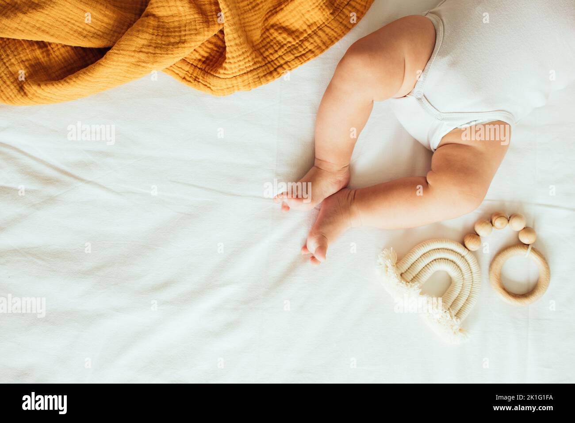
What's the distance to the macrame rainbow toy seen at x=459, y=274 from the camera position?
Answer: 64.8cm
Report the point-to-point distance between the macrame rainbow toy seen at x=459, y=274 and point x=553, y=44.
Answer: 26.1cm
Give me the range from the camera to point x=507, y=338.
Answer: 65.6cm
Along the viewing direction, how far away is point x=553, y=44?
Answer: 58.9cm
